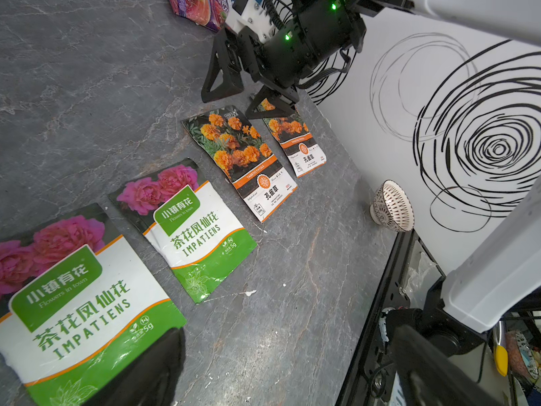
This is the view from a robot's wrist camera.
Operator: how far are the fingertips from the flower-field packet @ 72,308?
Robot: 20.8 cm.
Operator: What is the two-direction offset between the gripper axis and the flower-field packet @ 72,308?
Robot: 18.2 cm left, 7.1 cm down.
